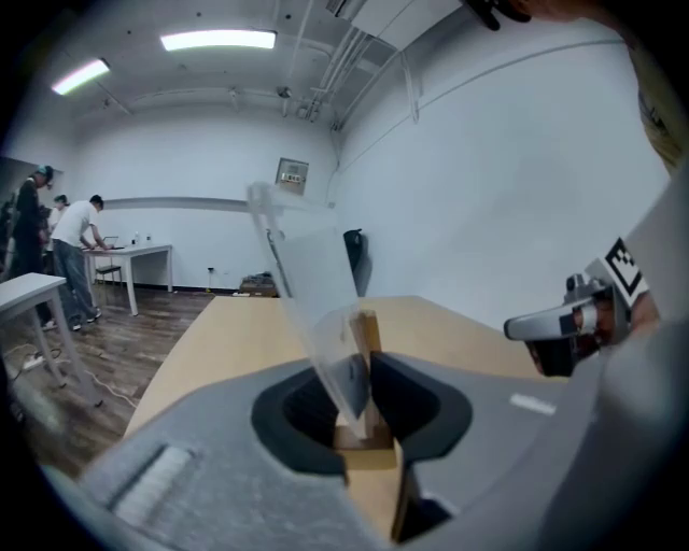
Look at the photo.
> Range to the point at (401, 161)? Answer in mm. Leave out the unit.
1071
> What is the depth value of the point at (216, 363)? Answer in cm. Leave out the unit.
23.3
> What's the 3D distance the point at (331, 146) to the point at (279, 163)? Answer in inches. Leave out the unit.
34.0
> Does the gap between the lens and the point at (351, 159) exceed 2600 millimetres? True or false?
false
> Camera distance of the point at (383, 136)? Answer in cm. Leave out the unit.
125.4
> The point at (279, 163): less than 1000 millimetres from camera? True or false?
false
